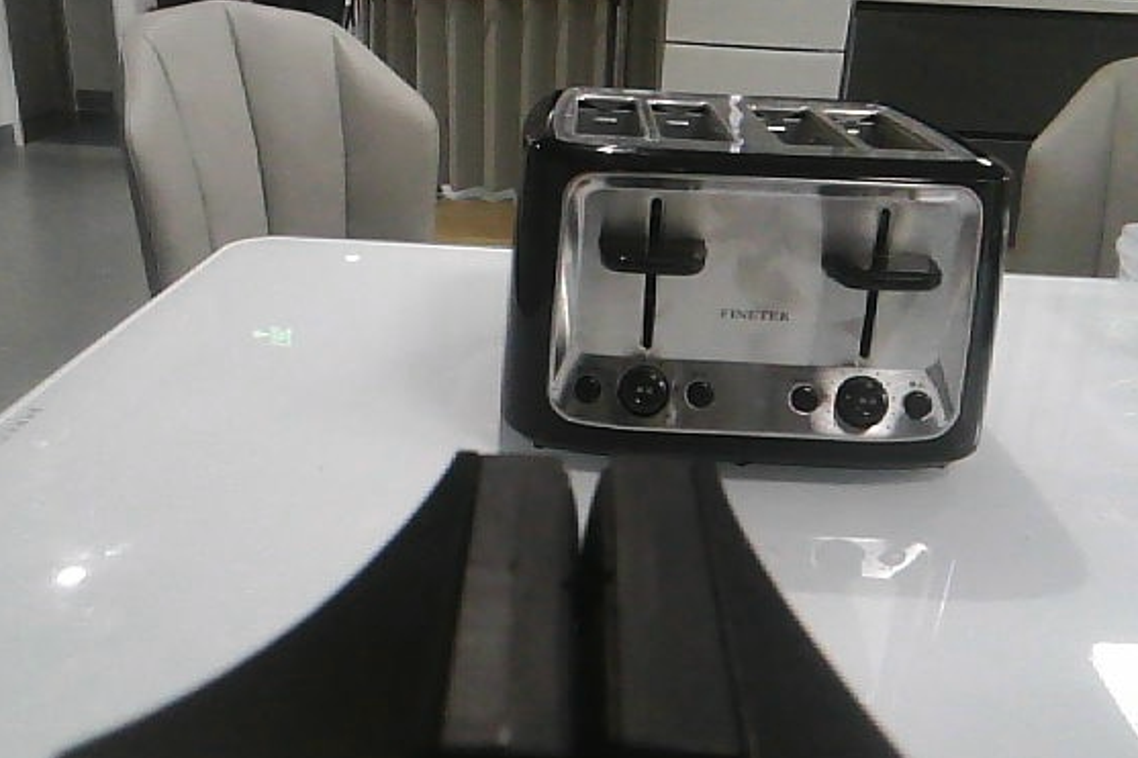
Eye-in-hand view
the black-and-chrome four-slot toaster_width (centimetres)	25.0
